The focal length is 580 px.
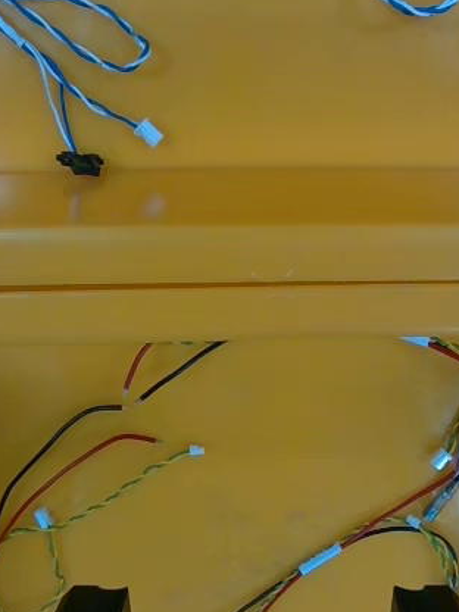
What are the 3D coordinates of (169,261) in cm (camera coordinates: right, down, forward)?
(-1.5, -1.1, 14.9)

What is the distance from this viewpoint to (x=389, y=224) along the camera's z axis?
146 mm

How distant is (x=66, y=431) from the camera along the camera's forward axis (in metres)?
0.241

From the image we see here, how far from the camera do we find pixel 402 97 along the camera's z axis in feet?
0.627

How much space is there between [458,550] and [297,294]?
0.608 feet

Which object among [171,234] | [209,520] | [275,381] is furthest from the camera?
[209,520]

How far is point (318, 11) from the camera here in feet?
0.599

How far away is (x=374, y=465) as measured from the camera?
24.5cm

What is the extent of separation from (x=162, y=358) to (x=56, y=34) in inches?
4.61

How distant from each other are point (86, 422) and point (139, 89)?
0.131 meters

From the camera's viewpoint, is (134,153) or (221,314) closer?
(221,314)

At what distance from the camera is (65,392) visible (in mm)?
235

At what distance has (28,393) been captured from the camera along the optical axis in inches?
9.26

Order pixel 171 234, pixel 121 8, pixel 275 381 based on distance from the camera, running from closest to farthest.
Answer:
pixel 171 234
pixel 121 8
pixel 275 381

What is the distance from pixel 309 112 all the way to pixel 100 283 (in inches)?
3.69

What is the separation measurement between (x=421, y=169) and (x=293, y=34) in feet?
0.204

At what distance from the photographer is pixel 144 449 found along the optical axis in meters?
0.244

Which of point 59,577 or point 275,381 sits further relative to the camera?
point 59,577

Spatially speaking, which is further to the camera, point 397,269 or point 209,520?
point 209,520

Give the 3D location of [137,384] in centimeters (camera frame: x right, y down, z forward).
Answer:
(-3.6, 3.1, 23.2)

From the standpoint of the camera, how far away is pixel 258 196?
0.173 metres

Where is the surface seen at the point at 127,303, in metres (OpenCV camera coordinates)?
(-0.026, 0.000, 0.152)

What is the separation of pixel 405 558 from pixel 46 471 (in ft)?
0.550
